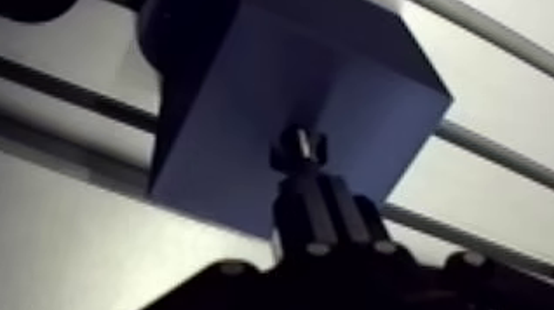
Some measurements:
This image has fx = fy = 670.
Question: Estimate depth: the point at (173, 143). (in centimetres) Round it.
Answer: 21 centimetres

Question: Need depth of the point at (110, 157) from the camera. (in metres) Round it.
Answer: 0.30 metres

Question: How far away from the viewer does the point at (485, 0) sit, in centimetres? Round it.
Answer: 26 centimetres

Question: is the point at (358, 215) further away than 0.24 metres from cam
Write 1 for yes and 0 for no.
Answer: 0

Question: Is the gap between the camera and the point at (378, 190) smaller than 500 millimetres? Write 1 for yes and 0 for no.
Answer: 1

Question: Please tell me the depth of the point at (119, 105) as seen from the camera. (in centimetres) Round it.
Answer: 29 centimetres

